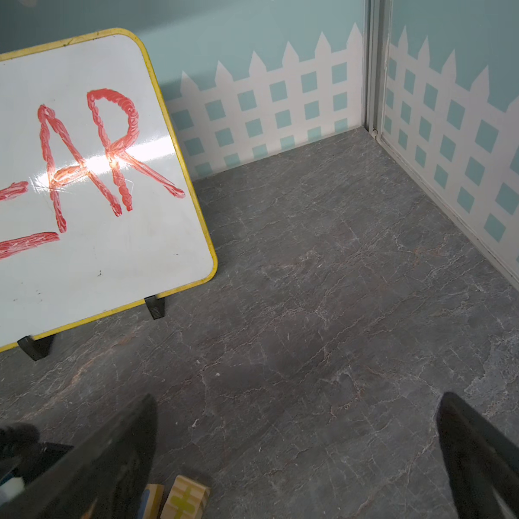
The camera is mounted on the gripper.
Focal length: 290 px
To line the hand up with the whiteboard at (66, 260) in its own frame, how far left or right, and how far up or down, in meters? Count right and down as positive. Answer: -0.280, 0.077
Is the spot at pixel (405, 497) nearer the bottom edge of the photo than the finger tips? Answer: yes
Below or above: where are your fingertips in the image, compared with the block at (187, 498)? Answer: above
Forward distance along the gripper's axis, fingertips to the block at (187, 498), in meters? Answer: 0.071
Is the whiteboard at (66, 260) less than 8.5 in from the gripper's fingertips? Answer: no
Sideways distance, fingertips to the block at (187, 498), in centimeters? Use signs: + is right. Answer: -9.5
